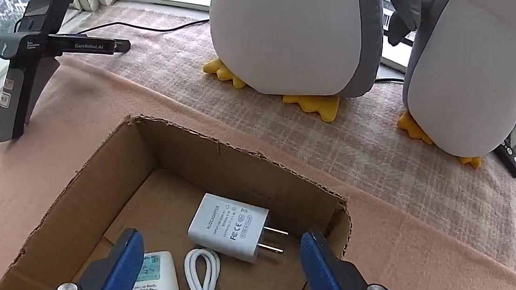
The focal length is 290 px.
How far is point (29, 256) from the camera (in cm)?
15.9
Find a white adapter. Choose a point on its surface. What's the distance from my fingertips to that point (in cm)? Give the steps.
Where the fingertips would meet: at (223, 237), depth ≈ 12.9 cm
White adapter: at (228, 227), depth ≈ 18.2 cm
Forward = object depth − fingertip depth = 18.2 − 12.9 = 5.3 cm
Right of the fingertips ≈ 0.4 cm
Down from the fingertips ≈ 0.8 cm
Straight-line distance = √(forward² + right² + down²) = √(5.3² + 0.4² + 0.8²) = 5.4 cm
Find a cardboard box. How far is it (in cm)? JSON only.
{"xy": [148, 179], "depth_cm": 23.9}
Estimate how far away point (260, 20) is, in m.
0.220
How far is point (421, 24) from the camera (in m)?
0.177
